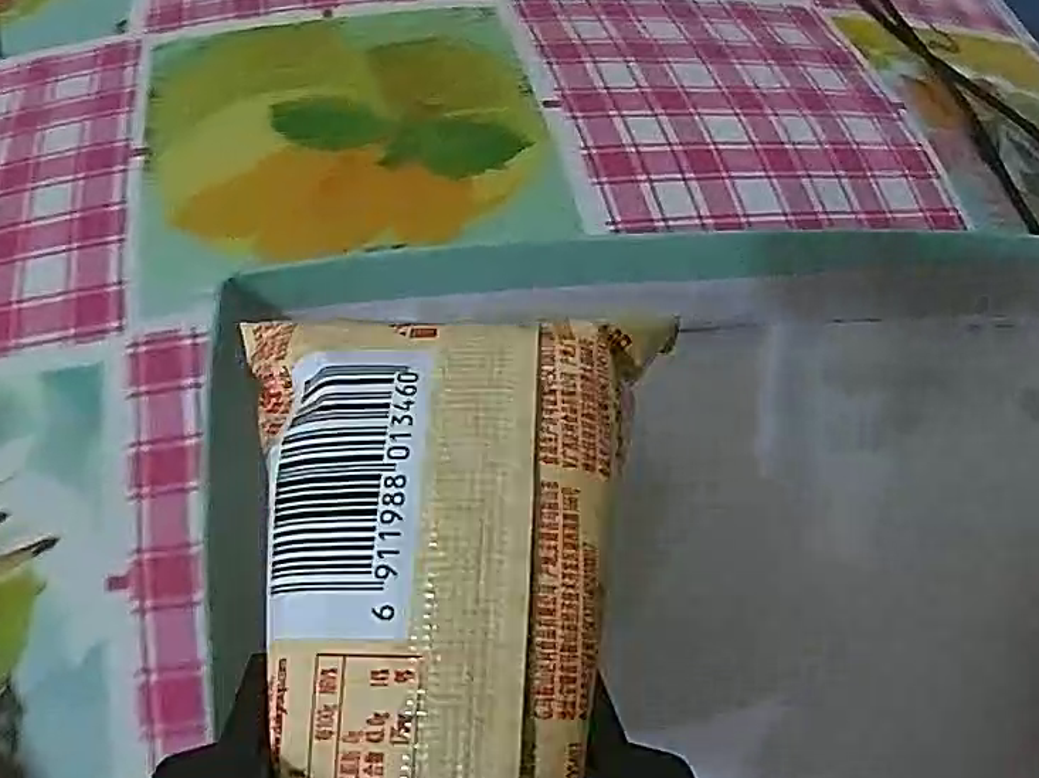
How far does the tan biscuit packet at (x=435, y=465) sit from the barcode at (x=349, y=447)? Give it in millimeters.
11 millimeters.
